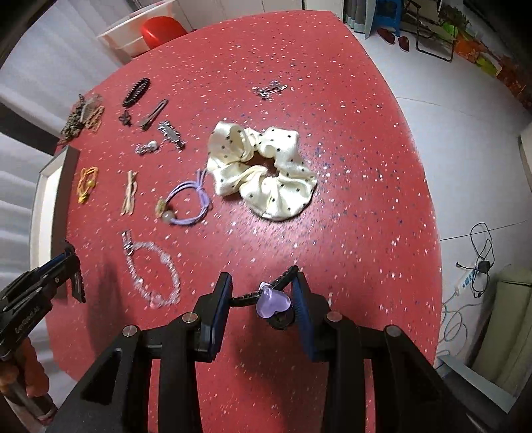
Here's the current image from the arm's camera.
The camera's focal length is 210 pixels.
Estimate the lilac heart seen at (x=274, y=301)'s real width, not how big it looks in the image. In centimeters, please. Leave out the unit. 1.6
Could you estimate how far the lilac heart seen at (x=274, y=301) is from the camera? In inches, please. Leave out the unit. 3.9
